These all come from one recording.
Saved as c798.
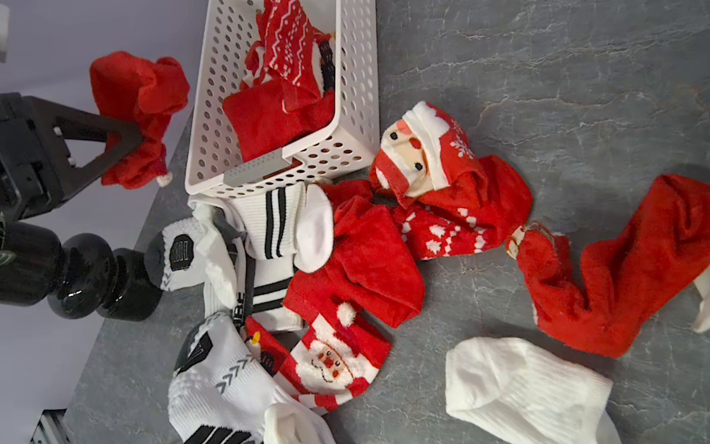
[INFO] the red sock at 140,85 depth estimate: 31.4 cm
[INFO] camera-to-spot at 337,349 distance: 36.1 cm
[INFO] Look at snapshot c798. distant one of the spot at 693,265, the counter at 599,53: the counter at 599,53
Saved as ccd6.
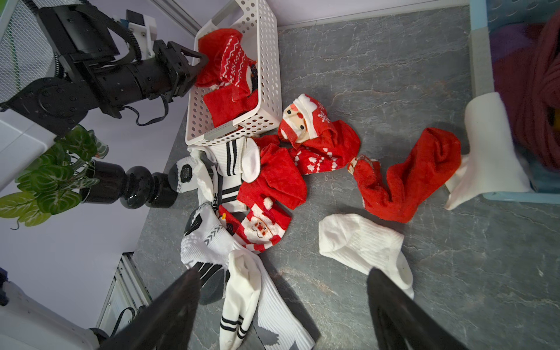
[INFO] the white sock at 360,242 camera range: 25.2 cm
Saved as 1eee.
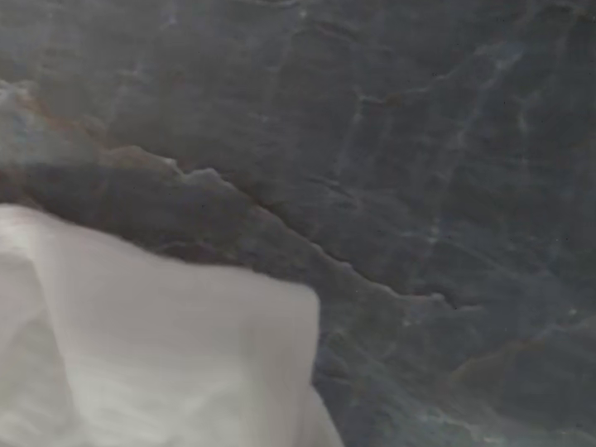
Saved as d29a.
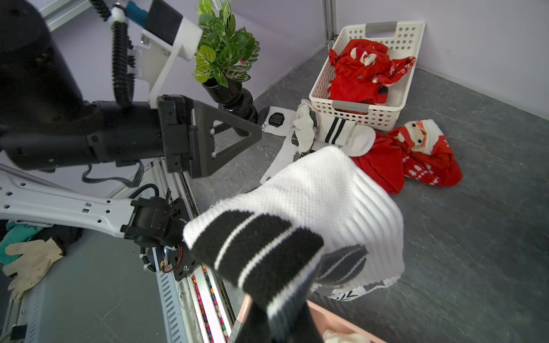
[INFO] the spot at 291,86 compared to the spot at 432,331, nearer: the spot at 432,331
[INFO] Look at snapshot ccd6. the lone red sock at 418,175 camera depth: 21.5 cm
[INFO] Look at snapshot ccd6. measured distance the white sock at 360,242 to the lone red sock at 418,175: 10.1 cm
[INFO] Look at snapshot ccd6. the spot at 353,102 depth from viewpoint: 31.8 cm
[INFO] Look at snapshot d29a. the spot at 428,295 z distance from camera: 30.7 cm
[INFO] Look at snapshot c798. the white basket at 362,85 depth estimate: 40.2 cm
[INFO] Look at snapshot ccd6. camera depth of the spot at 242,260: 31.3 cm
